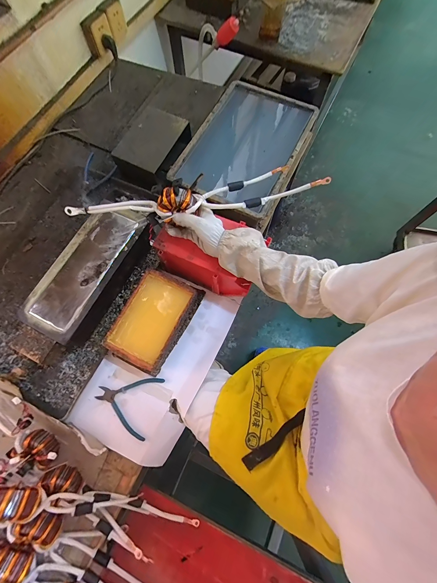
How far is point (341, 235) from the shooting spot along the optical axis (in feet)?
5.230

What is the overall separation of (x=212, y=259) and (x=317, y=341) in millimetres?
1048

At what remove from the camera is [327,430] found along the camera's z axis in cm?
28.2

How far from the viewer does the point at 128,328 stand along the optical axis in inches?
21.47

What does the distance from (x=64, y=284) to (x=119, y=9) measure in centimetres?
100.2

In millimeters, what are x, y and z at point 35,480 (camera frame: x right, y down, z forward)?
(-354, 366, 476)

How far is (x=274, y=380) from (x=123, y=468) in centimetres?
37.3

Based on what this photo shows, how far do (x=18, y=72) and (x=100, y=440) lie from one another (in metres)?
1.033

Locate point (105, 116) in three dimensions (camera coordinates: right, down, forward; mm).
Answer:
(-397, -611, 862)

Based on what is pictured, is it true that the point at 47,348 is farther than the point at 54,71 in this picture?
No

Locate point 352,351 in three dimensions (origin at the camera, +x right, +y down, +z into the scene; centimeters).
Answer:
(15.8, 7.1, 29.1)

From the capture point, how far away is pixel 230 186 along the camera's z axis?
1.624 ft

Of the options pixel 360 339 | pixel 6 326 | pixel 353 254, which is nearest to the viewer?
pixel 360 339

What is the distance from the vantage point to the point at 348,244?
1.553m

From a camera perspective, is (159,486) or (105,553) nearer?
(105,553)

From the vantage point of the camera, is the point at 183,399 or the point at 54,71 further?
the point at 54,71

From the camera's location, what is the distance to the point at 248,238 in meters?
0.467

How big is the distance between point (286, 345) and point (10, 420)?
1.162 metres

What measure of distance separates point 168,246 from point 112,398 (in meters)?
0.362

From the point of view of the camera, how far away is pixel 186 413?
531 millimetres

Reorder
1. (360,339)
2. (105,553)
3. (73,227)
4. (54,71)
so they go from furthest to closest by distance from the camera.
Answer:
(54,71) → (73,227) → (105,553) → (360,339)

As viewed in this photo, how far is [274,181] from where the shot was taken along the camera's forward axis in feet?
2.168

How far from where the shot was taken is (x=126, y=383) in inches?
22.02
